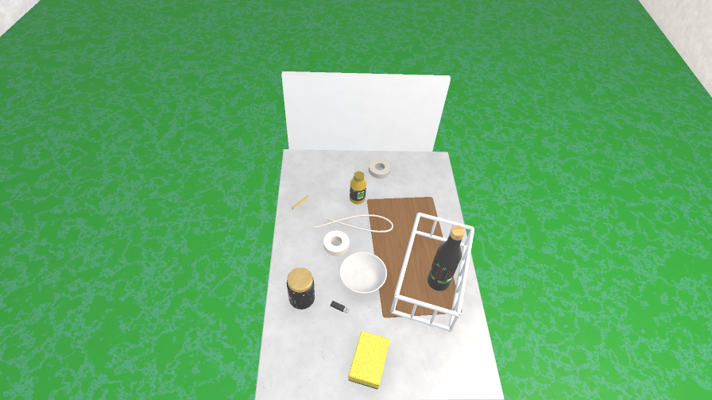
Prompt: Camera-to-jar seen at (300, 288) range?
1) 101.5 cm
2) 190.0 cm
3) 54.3 cm
4) 355.4 cm
Response: 1

Prompt: Depth estimate for the bowl seen at (363, 272), please.
1) 49.6 cm
2) 116.3 cm
3) 178.2 cm
4) 76.0 cm
Response: 2

Prompt: Tell me how far it is between the jar seen at (300, 288) and the spot at pixel (381, 369).
1) 47.7 cm
2) 25.8 cm
Response: 2

Prompt: Give me the range from the camera to the sponge seen at (369, 359).
1) 98.7 cm
2) 223.4 cm
3) 336.0 cm
4) 148.5 cm
Response: 1

Prompt: Which has the larger distance to the camera, the spot at pixel (462, 250) or the spot at pixel (360, 357)?
1) the spot at pixel (360, 357)
2) the spot at pixel (462, 250)
Response: 2

Prompt: Work out which of the spot at pixel (23, 242) and the spot at pixel (381, 369) is closer to the camera.
1) the spot at pixel (381, 369)
2) the spot at pixel (23, 242)
Response: 1

Prompt: From the camera, how far is the spot at pixel (429, 284)?
1) 115.0 cm
2) 342.2 cm
3) 198.3 cm
4) 66.6 cm
Response: 1

Prompt: The spot at pixel (389, 210) is how far from the camera?
1) 76.7 cm
2) 45.0 cm
3) 130.7 cm
4) 222.9 cm
Response: 3

